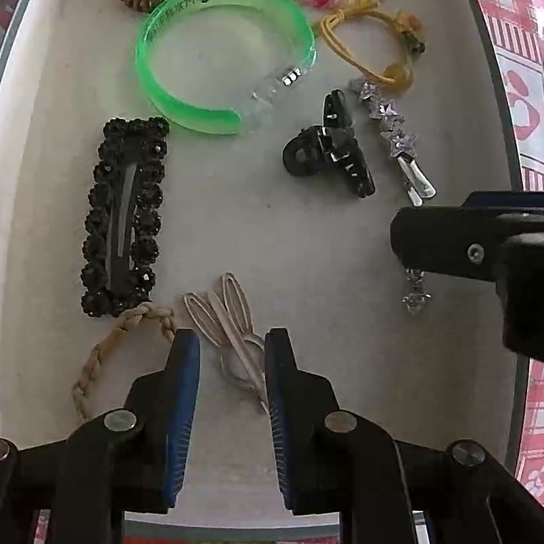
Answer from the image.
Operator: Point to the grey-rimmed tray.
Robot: (432, 42)
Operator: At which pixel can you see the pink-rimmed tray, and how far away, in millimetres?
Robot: no pink-rimmed tray visible
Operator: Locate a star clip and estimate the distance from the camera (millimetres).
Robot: (394, 137), 161 millimetres
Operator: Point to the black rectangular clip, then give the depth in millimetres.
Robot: (124, 216), 153 millimetres
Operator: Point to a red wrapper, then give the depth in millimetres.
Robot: no red wrapper in this image
